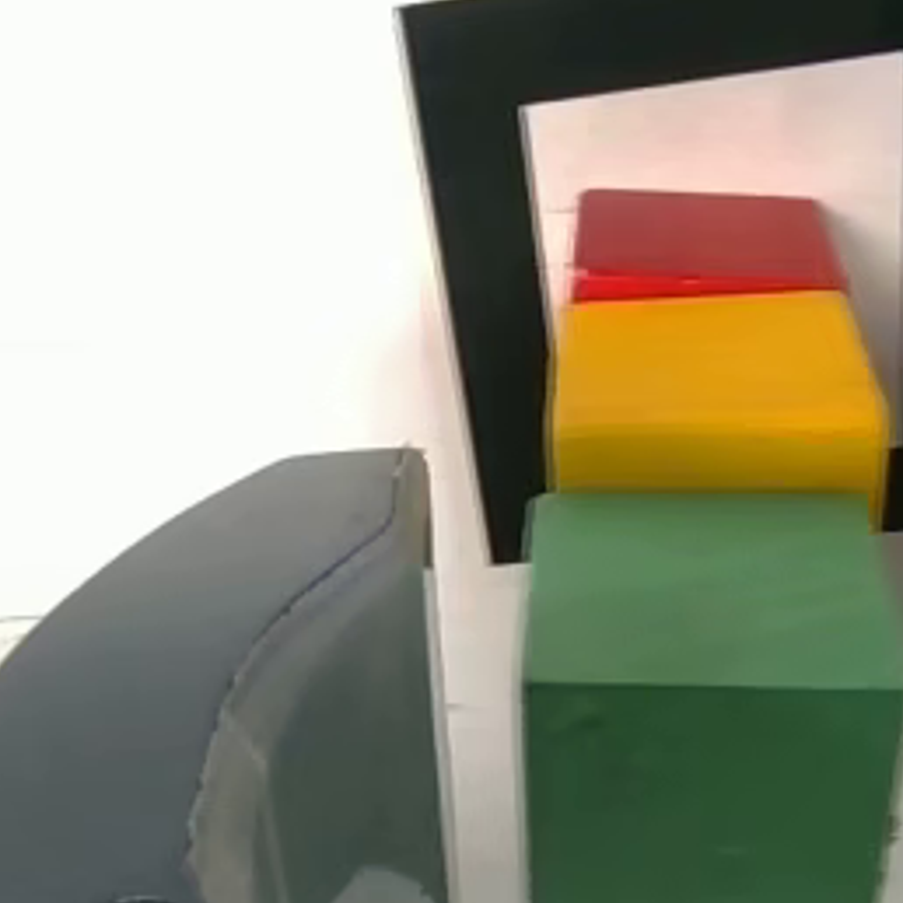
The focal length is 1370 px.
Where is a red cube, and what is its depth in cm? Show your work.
Location: (649, 243)
Edges: (575, 245), (831, 245)
Span in the image = 831 − 575 = 256 px
True span ≈ 3.9 cm
Distance = focal length × true span / span in the image = 1370 × 3.9 / 256 = 20.9 cm
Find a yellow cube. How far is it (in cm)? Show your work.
Location: (743, 390)
Edges: (556, 381), (883, 408)
Span in the image = √((883 − 556)² + (408 − 381)²) = 328 px
True span ≈ 4.2 cm
Distance = focal length × true span / span in the image = 1370 × 4.2 / 328 = 17.5 cm
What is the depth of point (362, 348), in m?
0.25
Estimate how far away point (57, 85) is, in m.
0.23
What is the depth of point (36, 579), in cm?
29.1
